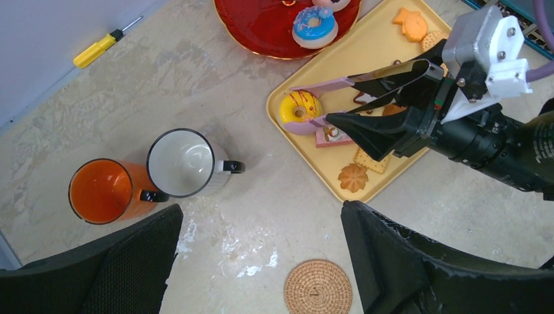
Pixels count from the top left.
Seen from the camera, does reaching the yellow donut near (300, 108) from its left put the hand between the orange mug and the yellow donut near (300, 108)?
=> Yes
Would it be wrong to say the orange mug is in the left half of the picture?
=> No
